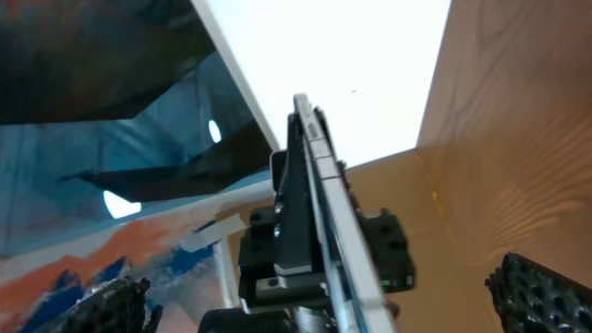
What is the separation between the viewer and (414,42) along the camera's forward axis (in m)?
0.594

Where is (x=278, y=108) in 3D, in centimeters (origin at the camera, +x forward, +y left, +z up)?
(67.4, 3.2, 11.0)

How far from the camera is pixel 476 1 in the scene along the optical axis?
46.1 centimetres

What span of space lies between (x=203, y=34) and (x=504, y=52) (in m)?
0.413

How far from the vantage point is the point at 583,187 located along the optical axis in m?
0.372

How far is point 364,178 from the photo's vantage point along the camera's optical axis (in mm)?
945

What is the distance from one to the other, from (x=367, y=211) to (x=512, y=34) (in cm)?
57.2

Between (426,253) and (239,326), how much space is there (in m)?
0.705

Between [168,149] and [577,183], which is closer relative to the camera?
[577,183]

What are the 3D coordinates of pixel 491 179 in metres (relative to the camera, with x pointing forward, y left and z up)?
(0.579, -0.326, -0.022)

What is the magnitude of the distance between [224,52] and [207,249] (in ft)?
1.805

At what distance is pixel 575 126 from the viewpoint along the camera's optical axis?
1.174 ft

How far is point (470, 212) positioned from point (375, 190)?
0.265 metres

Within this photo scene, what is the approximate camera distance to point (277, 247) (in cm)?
17.8

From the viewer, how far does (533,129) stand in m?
0.426

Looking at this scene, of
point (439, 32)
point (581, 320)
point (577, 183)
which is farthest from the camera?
point (439, 32)

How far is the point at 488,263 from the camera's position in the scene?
0.696m

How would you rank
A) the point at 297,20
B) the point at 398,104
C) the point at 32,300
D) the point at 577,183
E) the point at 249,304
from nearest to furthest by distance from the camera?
the point at 249,304 → the point at 577,183 → the point at 297,20 → the point at 398,104 → the point at 32,300

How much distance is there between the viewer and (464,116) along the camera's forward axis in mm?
603

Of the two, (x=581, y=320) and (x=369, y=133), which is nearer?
(x=581, y=320)

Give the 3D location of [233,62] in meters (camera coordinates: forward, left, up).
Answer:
(0.558, 0.097, 0.162)

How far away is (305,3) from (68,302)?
91.9 cm
